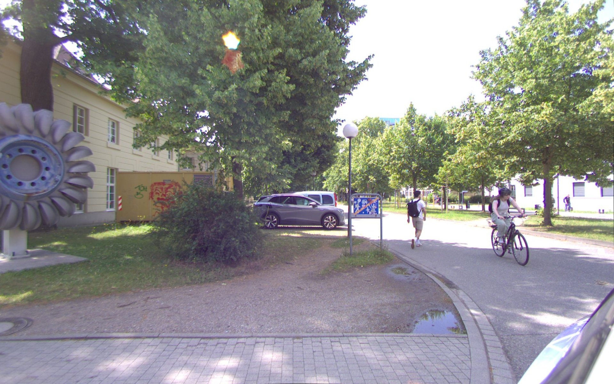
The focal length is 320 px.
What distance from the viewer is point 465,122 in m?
14.9

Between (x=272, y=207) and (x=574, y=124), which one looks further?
(x=272, y=207)

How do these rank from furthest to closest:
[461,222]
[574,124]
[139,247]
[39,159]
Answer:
[461,222] → [574,124] → [139,247] → [39,159]

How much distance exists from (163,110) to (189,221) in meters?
2.18

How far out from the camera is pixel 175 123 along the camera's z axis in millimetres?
5583

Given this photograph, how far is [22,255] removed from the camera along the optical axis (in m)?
6.65

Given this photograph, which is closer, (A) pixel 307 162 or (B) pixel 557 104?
(B) pixel 557 104

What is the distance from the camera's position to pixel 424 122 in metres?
25.4

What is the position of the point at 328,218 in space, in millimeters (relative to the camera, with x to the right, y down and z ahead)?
(1186, 1371, 14828)

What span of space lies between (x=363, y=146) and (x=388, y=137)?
1409cm

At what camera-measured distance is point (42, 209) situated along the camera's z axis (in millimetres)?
6669

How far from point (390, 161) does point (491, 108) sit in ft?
43.2

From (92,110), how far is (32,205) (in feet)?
50.4

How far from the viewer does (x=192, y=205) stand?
6.12m

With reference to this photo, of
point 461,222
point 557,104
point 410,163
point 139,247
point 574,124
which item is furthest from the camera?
point 410,163

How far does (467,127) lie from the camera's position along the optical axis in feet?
43.3

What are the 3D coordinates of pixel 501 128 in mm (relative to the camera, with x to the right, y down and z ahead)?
(7892, -2294, 12580)

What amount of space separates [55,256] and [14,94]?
454 inches

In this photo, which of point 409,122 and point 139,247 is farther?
point 409,122

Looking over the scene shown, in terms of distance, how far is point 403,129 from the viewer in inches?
1003

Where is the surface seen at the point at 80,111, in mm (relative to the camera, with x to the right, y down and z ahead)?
(-13760, -4560, 19664)

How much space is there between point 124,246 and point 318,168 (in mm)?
21159

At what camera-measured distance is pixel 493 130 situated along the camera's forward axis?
13.2m
